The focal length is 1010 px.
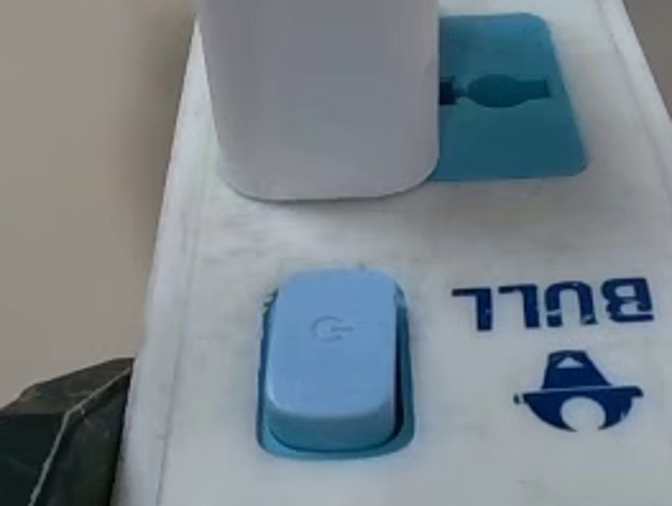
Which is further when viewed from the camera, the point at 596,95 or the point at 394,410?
the point at 596,95

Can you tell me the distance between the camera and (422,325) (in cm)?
8.7

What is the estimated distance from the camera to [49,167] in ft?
0.514

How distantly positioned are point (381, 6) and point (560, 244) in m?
0.027

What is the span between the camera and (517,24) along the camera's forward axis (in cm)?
12.0

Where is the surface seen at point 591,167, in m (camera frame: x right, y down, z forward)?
(0.026, -0.009, 0.101)

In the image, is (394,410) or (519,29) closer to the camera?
(394,410)

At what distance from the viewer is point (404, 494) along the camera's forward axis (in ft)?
0.245

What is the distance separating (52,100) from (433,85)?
0.092m

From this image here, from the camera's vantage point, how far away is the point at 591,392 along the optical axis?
8.0 cm

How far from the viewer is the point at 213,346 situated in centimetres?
8.7

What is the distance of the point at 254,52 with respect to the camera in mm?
91

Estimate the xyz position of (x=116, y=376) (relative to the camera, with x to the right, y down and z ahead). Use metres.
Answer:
(-0.019, 0.011, 0.090)

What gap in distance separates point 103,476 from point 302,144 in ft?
0.119

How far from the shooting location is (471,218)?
9.6 centimetres

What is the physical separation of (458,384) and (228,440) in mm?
19

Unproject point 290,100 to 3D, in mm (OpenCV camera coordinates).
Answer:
(-4, -14, 93)

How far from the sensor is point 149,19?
0.186 metres

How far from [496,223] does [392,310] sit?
0.057 feet

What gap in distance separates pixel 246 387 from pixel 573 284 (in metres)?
0.030
